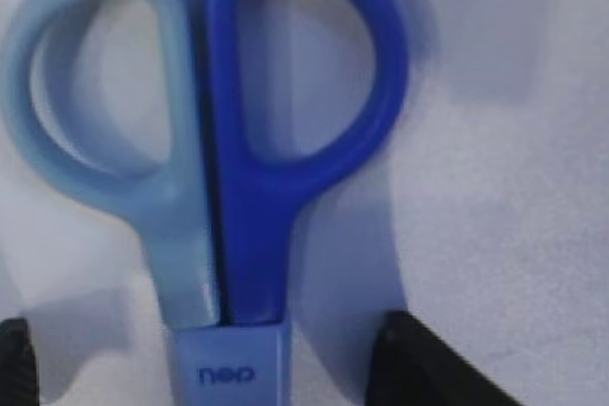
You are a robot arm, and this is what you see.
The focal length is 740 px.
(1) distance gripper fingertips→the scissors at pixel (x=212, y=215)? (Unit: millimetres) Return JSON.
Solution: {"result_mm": 25}
